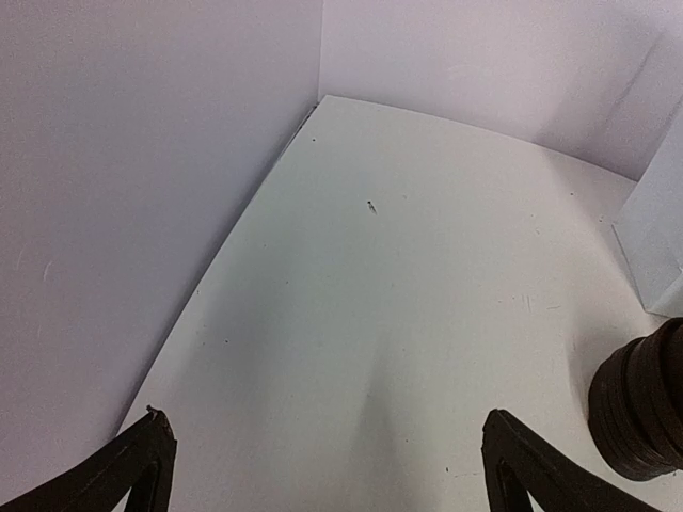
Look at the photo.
What's the z-distance of the point at [163, 97] from the camera?
a: 59 mm b: 149 mm c: 94 mm d: 38 mm

b

Note to self: check how much farther the point at [296, 67] is from the camera than the point at [353, 296].
a: 168 mm b: 96 mm c: 292 mm

b

quick q: the point at [318, 195] farther from cam than the point at [411, 321]?
a: No b: Yes

b

which of the point at [157, 145] and the point at [479, 204] does the camera see from farther away
a: the point at [479, 204] b: the point at [157, 145]

a

What's the as-the-crow-flies distance from the point at [411, 321] to the point at [296, 67]?
a: 372 mm b: 259 mm

b

